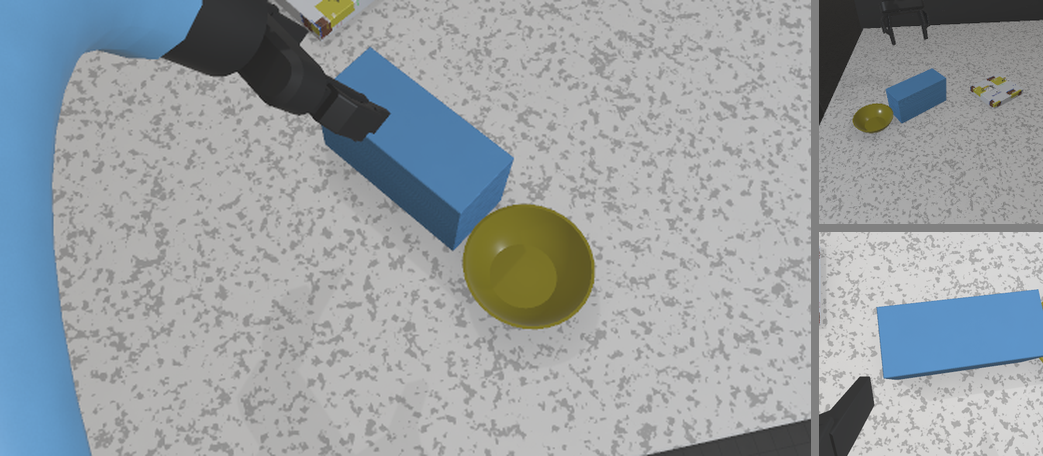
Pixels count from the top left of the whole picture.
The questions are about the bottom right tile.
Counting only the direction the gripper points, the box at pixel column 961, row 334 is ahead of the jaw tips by 5 in.
